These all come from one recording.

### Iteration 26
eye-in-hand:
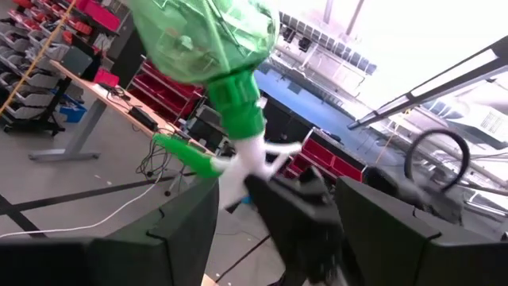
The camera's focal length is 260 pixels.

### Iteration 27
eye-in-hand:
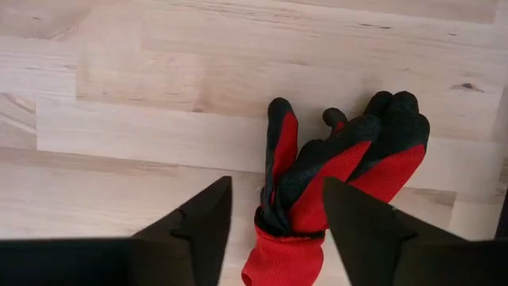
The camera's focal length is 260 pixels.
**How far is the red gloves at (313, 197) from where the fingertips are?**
roughly 59 mm

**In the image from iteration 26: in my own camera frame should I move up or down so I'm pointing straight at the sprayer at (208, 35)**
The gripper should go up.

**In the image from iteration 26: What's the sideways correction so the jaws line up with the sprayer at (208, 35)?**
My estimate is 38 mm left.

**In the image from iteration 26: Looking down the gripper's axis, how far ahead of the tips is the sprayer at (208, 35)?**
I'd say 63 mm.

